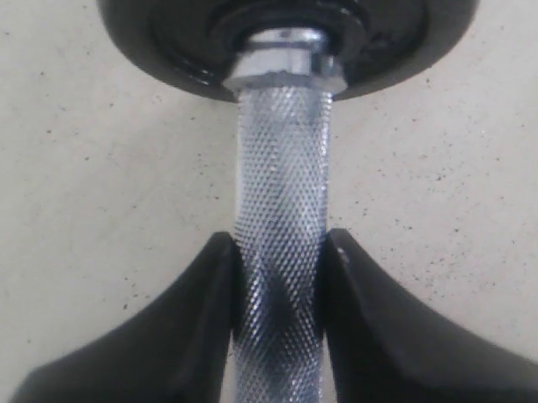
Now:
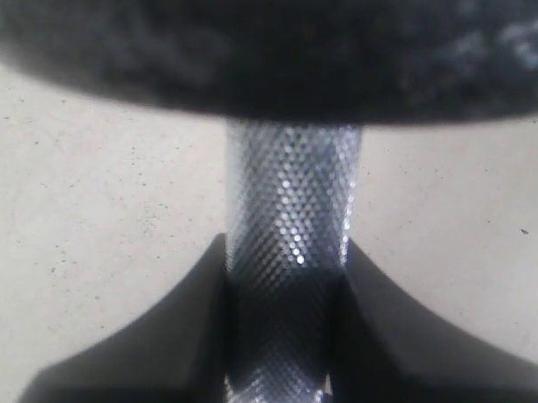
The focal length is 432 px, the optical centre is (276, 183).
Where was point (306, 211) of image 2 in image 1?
moved
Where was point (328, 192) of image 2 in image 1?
moved
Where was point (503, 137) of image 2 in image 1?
out of view
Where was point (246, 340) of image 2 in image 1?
moved
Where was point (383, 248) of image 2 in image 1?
[526, 253]
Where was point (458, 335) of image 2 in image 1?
on the gripper
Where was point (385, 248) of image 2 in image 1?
[528, 253]
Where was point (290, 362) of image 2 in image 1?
moved
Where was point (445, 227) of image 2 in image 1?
out of view
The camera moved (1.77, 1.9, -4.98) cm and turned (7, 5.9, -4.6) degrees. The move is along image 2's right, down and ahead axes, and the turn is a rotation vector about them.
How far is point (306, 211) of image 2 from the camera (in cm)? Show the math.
Same point in image 1: it moved, so can't triangulate
Estimated depth ≈ 8.9 cm
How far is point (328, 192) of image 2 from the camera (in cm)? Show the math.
Same point in image 1: it moved, so can't triangulate
Estimated depth ≈ 9.0 cm
